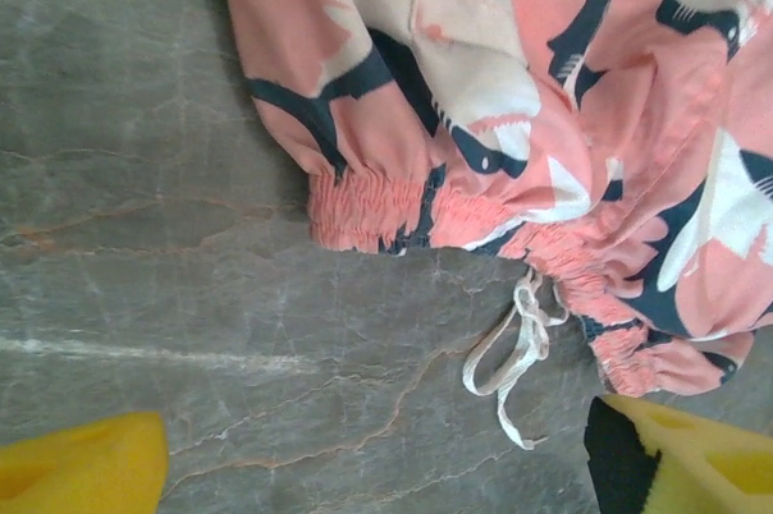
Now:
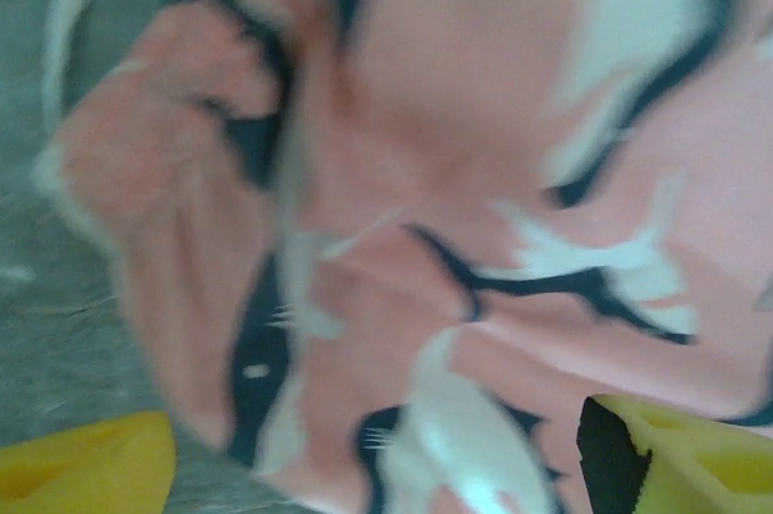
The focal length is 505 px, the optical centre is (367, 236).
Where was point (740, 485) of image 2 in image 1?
on the gripper
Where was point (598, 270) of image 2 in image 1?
hidden
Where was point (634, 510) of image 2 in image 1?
on the gripper
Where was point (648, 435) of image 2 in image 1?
on the gripper
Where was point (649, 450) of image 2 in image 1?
on the gripper
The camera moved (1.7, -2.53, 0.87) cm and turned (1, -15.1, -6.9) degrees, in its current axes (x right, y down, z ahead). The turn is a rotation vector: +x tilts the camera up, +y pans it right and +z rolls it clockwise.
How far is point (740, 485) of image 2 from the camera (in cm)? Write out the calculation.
Same point in image 1: it moves with the camera, so can't triangulate
Estimated depth ≈ 7.0 cm
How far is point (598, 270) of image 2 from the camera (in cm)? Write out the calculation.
Same point in image 1: hidden, so can't triangulate
Estimated depth ≈ 18.5 cm
